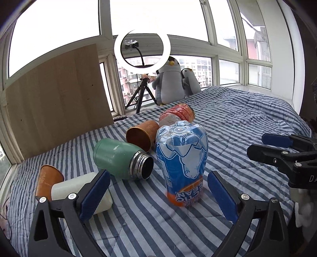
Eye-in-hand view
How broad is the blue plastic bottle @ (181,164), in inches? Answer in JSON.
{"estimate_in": 2.2}
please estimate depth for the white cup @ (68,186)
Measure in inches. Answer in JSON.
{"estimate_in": 5.5}
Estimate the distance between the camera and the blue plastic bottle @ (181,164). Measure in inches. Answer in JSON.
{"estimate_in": 4.8}
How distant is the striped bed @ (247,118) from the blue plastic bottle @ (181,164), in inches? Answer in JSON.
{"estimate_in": 17.1}
